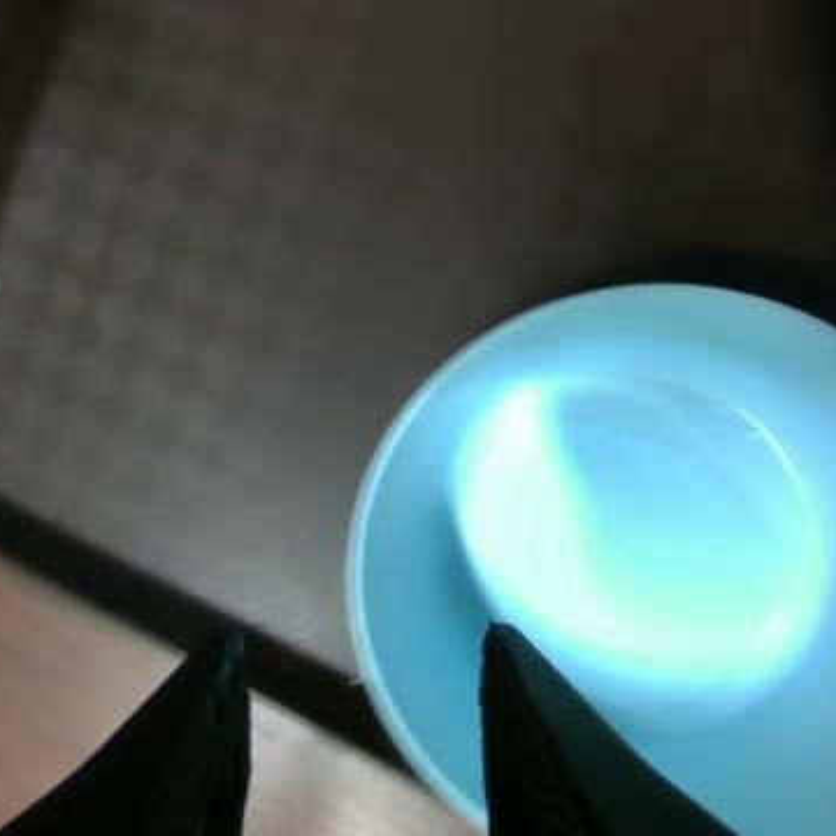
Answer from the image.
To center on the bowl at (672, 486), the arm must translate right.
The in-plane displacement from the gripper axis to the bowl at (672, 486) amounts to 3.2 inches right and 0.9 inches down.
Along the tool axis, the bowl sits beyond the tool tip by 3.6 inches.
